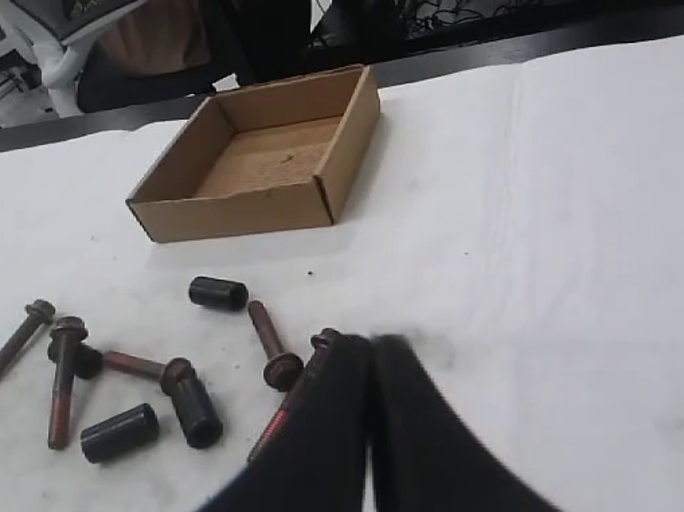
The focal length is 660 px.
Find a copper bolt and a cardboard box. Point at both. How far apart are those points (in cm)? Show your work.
Copper bolt: pixel (69, 331), depth ≈ 39.0 cm
Cardboard box: pixel (266, 157), depth ≈ 54.6 cm
Gap across the image ≈ 14.4 cm
Depth gap = 54.6 - 39.0 = 15.6 cm
Straight-line distance = √(gap across the image² + depth gap²) = √(14.4² + 15.6²) = 21.2 cm
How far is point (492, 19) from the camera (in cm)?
229.7
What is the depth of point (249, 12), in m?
1.747
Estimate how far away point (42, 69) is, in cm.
164.8
